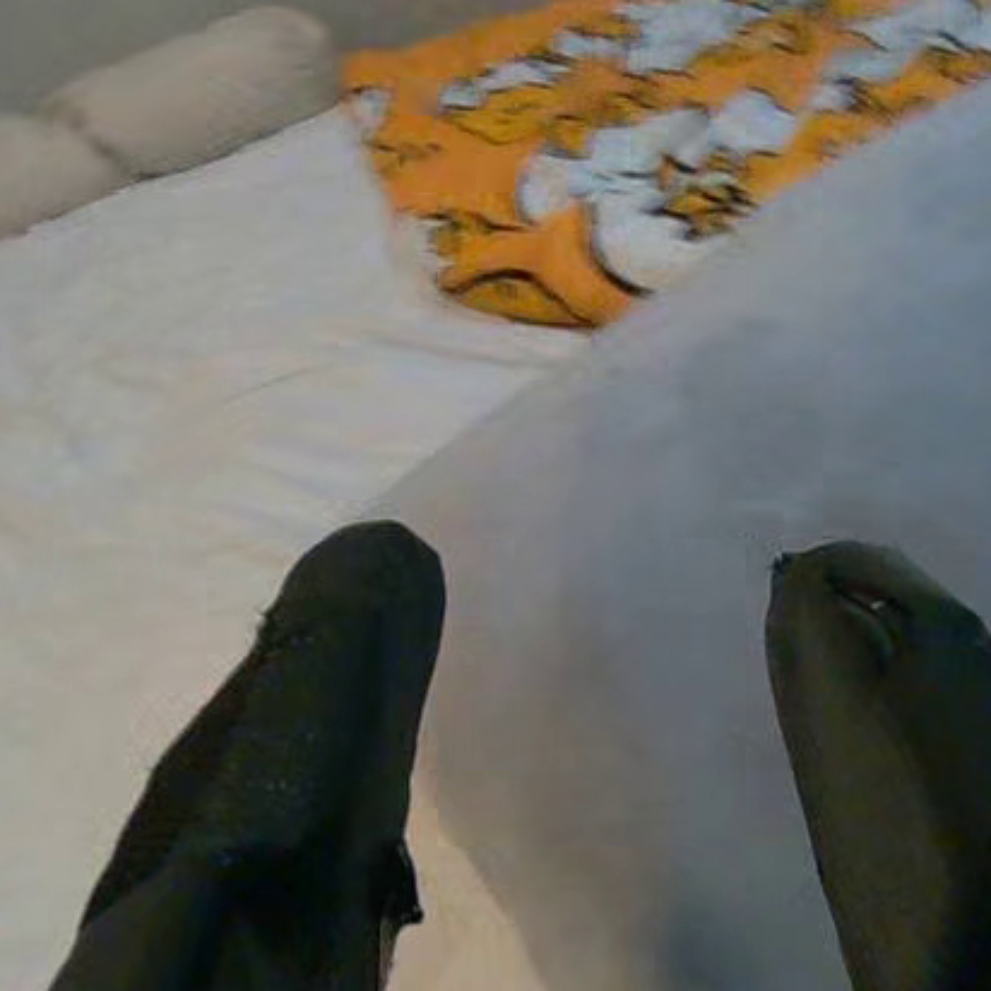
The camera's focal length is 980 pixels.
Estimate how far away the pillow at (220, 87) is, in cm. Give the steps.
Actual size ≈ 26.1 cm
Edge pixels: (91, 139), (330, 44)
Size in pixels = √((330 − 91)² + (139 − 44)²) = 257 px
Distance = focal length × actual size / size in pixels = 980 × 26.1 / 257 = 99.5 cm
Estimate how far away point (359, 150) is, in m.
0.862
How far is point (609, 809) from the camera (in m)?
0.181
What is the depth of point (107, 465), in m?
0.569
